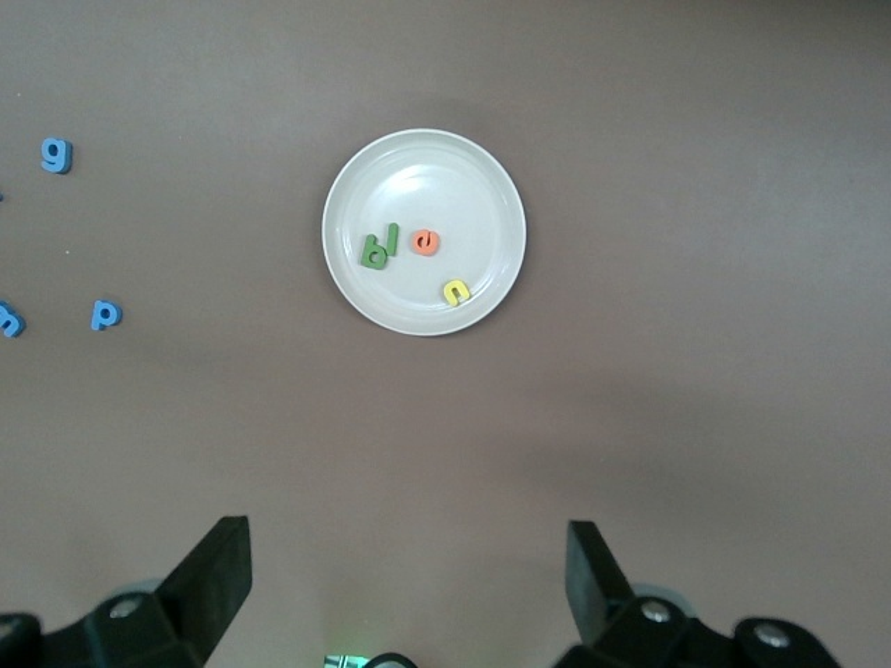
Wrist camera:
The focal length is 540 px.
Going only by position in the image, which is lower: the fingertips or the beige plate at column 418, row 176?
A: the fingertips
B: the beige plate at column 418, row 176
A
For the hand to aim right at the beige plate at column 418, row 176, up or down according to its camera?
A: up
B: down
A
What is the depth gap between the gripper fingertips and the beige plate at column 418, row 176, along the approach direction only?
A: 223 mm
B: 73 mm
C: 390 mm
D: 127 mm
C
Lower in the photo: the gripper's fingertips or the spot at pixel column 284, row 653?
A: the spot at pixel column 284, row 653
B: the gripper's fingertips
A
